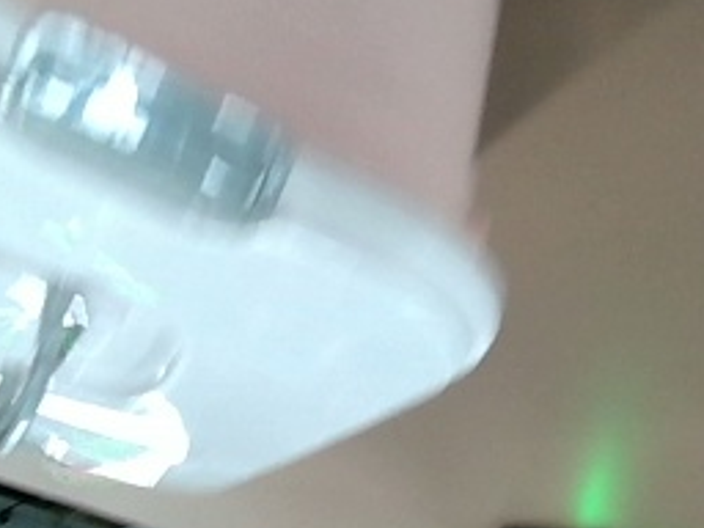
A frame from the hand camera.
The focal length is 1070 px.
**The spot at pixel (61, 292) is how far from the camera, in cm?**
It's about 37.7 cm away.

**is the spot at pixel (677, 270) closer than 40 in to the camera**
Yes

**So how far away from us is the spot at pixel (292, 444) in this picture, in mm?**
Roughly 435 mm.

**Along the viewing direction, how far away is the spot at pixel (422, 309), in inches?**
The depth is 11.6 in.

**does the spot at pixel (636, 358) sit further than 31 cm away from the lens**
Yes

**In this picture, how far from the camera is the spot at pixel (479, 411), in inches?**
About 30.8 in from the camera.

